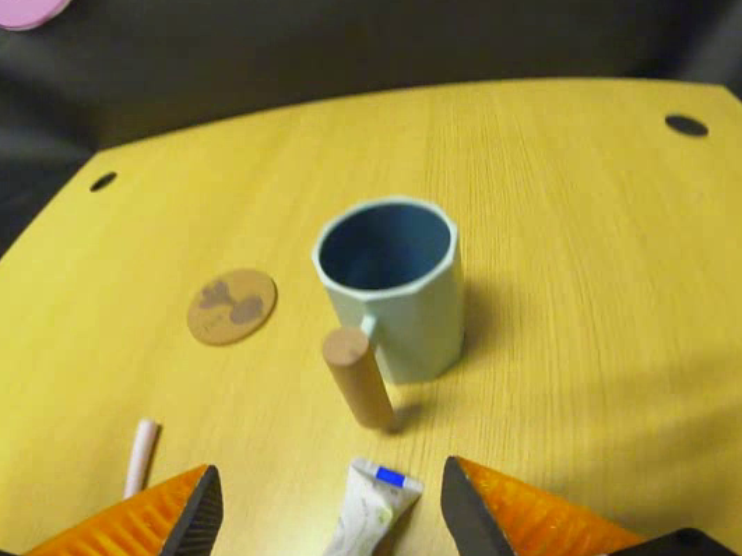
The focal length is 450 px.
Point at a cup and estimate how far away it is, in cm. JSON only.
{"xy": [387, 245], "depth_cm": 26.9}
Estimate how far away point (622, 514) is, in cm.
17.1
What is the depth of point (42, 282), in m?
0.492
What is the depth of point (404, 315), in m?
0.217
